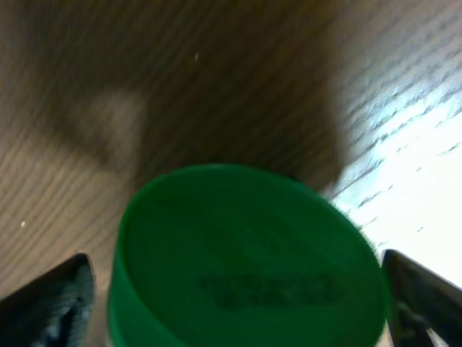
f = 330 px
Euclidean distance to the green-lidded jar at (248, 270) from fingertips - 1.4 cm
